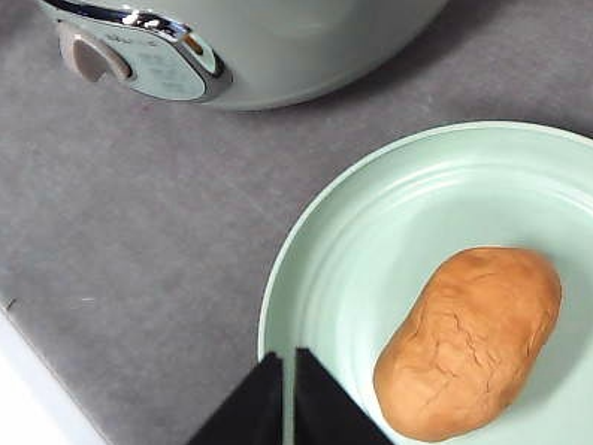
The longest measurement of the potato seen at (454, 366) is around 3.5 inches.
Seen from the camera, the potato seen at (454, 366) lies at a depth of 10.1 inches.
